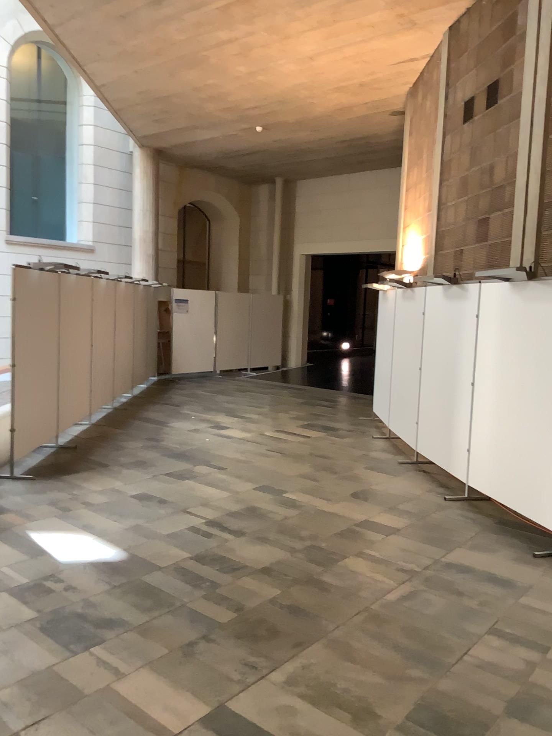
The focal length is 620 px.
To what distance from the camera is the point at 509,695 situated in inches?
107

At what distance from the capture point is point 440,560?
13.5 ft

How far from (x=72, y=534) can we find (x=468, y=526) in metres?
2.96

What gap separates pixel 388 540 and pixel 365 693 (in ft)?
5.83

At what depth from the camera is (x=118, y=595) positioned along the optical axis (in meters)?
3.47

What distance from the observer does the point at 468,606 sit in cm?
350

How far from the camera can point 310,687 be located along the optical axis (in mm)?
2727

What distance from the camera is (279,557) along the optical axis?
4.05 m

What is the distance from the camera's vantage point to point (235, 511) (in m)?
4.85

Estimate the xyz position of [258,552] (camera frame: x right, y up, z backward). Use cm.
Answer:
(-11, -129, -412)

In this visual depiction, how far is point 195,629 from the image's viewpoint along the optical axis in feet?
10.3

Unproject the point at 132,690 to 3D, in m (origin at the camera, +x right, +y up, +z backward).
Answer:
(-0.61, -1.42, -2.65)

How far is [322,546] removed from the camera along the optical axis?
427cm

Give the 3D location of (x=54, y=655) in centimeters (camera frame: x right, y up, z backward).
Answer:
(-103, -138, -287)
